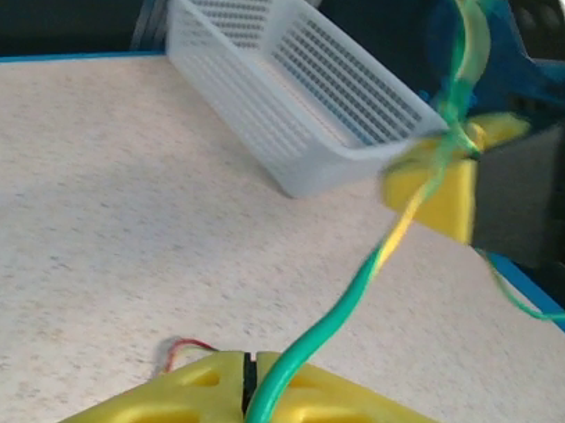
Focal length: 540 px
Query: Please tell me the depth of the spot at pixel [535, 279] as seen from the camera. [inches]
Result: Approximately 30 inches.
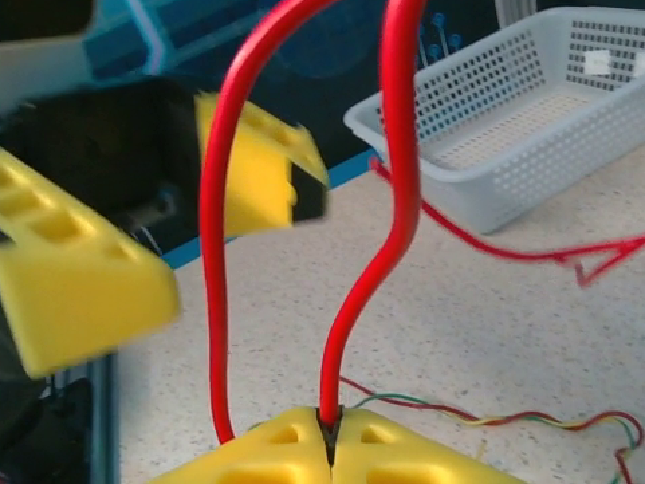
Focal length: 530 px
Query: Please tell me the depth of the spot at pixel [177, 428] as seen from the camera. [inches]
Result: Approximately 19 inches.
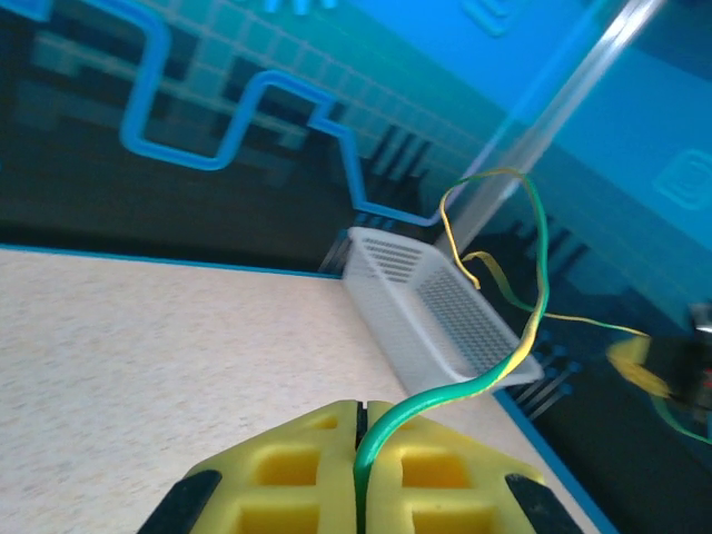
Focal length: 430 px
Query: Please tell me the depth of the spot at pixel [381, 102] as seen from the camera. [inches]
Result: Approximately 25 inches.
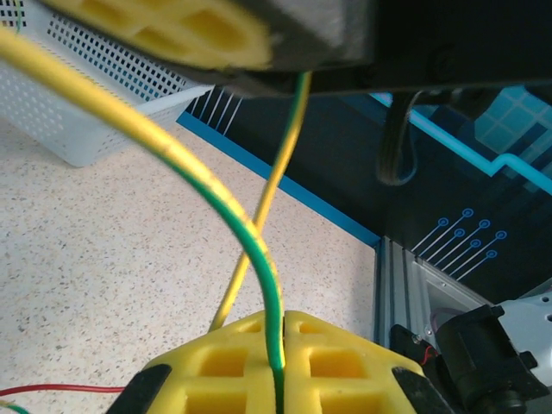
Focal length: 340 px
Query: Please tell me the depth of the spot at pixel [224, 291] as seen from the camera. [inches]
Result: Approximately 15 inches.
